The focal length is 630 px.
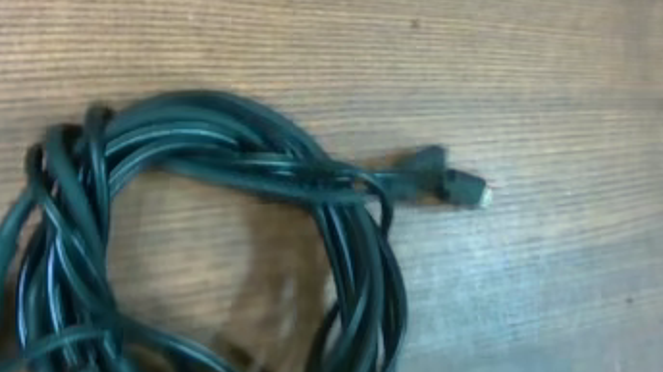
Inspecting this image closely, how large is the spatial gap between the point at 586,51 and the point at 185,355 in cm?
18.9

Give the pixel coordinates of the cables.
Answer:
(220, 286)

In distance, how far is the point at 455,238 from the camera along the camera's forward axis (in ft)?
0.66

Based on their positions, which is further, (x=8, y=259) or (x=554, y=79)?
(x=554, y=79)

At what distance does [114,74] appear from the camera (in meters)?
0.16

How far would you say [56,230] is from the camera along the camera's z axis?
0.416 feet

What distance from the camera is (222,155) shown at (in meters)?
0.16

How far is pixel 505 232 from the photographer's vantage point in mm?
210

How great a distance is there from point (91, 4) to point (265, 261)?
80 millimetres

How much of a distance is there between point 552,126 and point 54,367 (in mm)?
179

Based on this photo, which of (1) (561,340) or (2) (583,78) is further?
(2) (583,78)

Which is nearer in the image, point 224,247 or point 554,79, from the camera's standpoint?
point 224,247

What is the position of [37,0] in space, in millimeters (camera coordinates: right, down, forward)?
(-72, -45, 155)

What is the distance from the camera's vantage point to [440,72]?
0.681 feet

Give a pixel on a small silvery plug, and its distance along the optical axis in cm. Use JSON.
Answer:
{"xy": [463, 189], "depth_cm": 18.8}

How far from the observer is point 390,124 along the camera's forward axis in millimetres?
196

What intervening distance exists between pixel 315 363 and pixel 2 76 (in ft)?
0.33

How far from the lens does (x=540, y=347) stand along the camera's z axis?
0.21m

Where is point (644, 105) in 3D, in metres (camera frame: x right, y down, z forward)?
(0.130, -0.034, 0.254)
